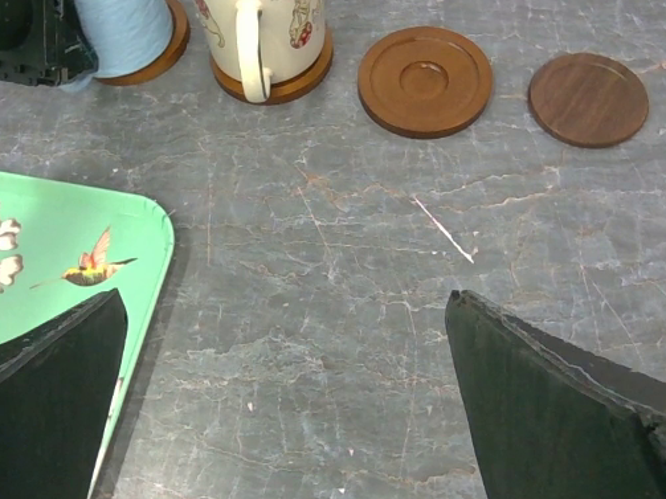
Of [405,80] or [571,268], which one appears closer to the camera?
[571,268]

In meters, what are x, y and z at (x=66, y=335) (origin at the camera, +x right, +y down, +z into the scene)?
(-0.052, 0.017, 0.108)

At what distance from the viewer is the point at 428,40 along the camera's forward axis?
1.616 feet

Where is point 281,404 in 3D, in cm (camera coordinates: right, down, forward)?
(-3.5, 10.4, 38.6)

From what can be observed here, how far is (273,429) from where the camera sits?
1.246ft

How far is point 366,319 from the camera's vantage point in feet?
1.335

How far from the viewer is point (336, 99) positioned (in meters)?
0.483

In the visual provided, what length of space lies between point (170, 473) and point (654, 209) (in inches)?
15.25

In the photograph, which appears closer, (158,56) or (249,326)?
(249,326)

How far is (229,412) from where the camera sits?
0.385 meters

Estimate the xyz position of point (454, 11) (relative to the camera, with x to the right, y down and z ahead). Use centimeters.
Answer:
(10.8, -21.4, 51.7)

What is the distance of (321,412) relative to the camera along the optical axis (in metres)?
0.383

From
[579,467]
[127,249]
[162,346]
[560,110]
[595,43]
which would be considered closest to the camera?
[579,467]

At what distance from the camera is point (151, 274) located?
16.66 inches

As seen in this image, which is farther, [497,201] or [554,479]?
[497,201]

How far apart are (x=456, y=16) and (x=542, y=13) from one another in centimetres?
7.4

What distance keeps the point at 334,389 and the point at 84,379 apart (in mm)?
284

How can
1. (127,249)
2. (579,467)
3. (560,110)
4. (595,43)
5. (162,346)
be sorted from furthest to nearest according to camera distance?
1. (595,43)
2. (560,110)
3. (127,249)
4. (162,346)
5. (579,467)

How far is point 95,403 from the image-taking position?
125 mm

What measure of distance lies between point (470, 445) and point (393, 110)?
0.257 metres

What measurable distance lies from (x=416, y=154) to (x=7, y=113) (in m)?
0.368

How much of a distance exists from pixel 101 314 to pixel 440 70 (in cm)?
41.6

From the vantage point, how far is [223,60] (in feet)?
1.523
